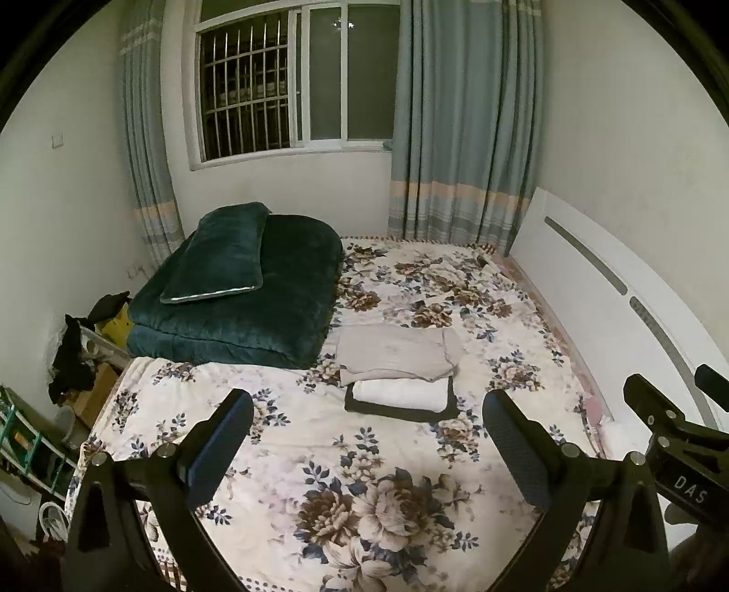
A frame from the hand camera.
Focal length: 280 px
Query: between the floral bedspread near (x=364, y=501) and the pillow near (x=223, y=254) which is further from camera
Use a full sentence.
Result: Between the floral bedspread near (x=364, y=501) and the pillow near (x=223, y=254), the object deeper in the scene is the pillow.
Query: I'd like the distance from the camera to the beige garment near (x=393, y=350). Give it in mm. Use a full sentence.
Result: The beige garment near (x=393, y=350) lies at roughly 696 millimetres from the camera.
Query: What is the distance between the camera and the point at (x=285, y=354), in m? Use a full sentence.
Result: The z-distance from the camera to the point at (x=285, y=354) is 0.790 metres.
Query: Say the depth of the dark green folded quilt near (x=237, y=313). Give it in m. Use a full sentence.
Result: The distance between the lens and the dark green folded quilt near (x=237, y=313) is 0.822 metres.
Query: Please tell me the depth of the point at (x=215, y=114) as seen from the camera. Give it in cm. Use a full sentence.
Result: The estimated depth of the point at (x=215, y=114) from the camera is 138.4 centimetres.
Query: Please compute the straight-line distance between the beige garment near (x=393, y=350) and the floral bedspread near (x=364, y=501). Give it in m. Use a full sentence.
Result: Going straight from the beige garment near (x=393, y=350) to the floral bedspread near (x=364, y=501) covers 0.381 metres.
